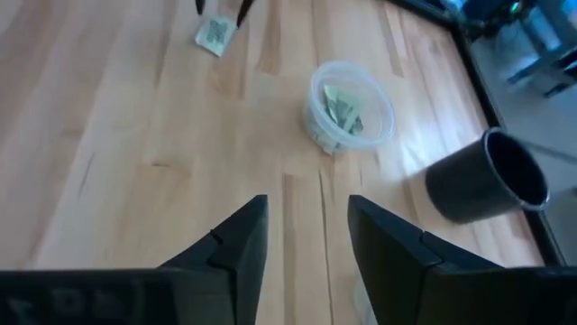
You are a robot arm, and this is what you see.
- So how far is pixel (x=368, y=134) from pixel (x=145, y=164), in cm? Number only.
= 23.0
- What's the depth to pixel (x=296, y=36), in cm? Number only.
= 40.5
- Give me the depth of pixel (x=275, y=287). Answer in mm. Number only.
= 246
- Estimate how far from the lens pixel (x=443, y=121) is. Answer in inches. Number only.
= 18.3
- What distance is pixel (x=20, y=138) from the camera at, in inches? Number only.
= 8.5
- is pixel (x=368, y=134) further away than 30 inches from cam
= No.
